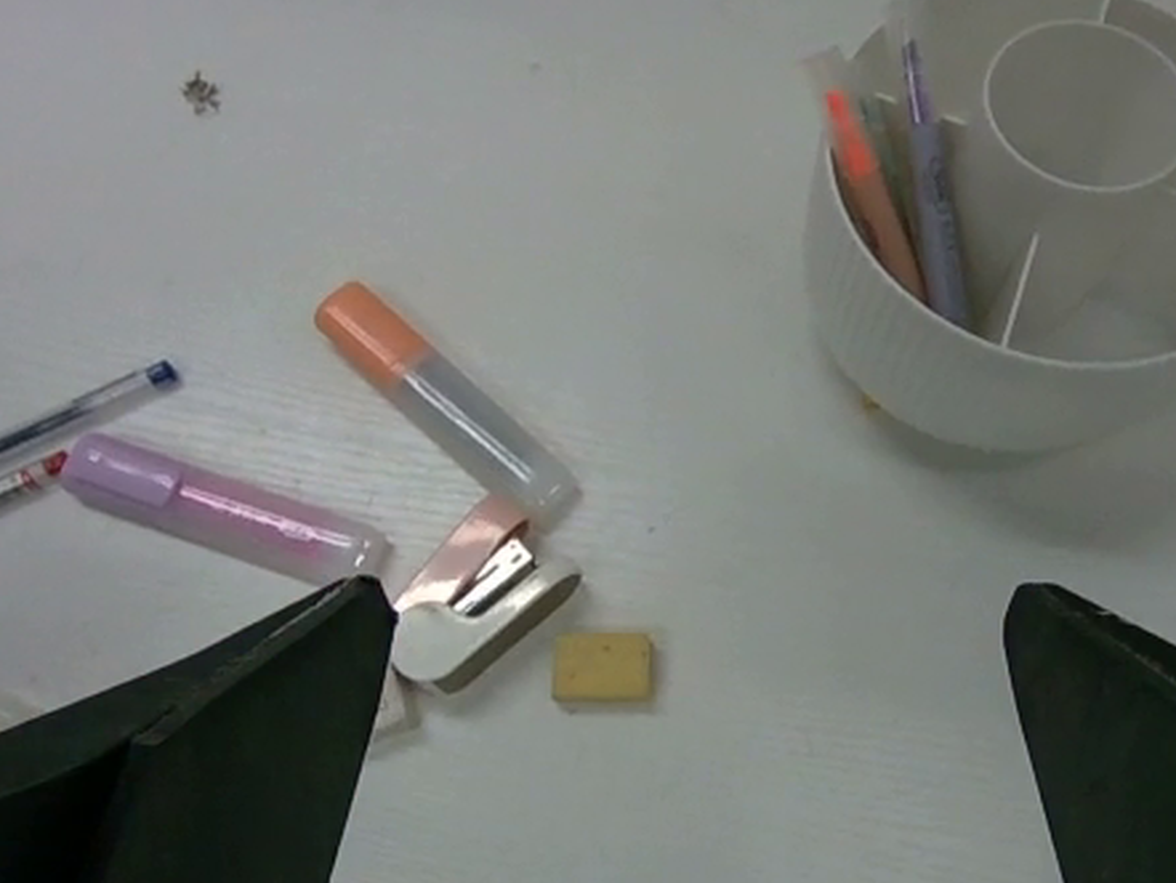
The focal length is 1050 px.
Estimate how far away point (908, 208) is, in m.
0.328
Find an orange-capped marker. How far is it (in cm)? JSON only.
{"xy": [440, 397], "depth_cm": 37.7}
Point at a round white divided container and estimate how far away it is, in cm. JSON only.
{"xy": [967, 344], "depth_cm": 30.3}
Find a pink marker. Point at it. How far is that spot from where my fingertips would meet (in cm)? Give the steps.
Where the fingertips would meet: pixel (691, 605), depth ~ 14.9 cm
Pink marker: pixel (216, 506), depth ~ 36.4 cm
Ahead = object depth - fingertip depth = 36.4 - 14.9 = 21.5 cm
Right of the fingertips ~ -16.5 cm
Down from the fingertips ~ -0.4 cm
Straight-line distance = sqrt(ahead**2 + right**2 + down**2) = sqrt(21.5**2 + (-16.5)**2 + (-0.4)**2) = 27.1 cm
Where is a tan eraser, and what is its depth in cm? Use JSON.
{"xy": [605, 671], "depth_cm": 34.6}
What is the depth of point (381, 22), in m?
0.455
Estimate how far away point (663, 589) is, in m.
0.367
